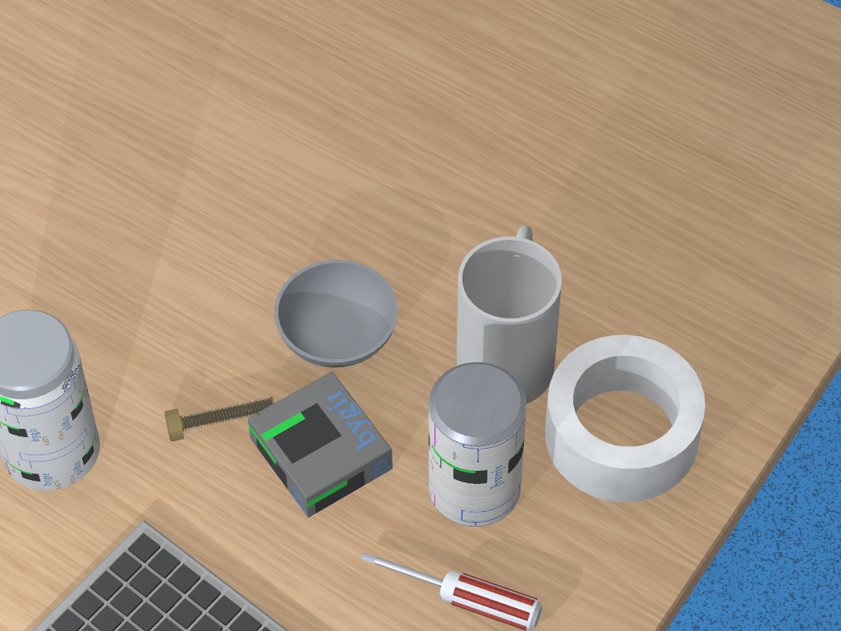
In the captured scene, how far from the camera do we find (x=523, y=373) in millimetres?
1660

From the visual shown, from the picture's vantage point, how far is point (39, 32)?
1897mm

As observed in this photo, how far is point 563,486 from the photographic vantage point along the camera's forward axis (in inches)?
65.34

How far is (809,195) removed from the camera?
5.912ft

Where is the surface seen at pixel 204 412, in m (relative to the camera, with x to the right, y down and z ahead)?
(-0.157, 0.071, 1.677)

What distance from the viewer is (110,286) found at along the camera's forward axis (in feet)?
5.77

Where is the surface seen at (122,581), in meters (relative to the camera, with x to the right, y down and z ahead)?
(-0.207, 0.184, 1.604)

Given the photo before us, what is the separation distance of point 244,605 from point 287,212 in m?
0.35

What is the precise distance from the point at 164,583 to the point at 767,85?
0.65 m

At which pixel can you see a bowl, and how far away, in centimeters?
(336,313), 173.8 centimeters

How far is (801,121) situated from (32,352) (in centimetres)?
65.9

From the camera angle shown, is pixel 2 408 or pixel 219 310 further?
pixel 219 310

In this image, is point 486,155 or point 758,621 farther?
point 758,621

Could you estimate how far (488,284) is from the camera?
168.2 centimetres

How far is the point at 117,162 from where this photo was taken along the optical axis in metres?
1.82

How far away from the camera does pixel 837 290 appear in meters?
1.75

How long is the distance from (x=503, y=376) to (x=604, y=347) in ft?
0.42

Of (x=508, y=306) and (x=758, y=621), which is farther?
(x=758, y=621)
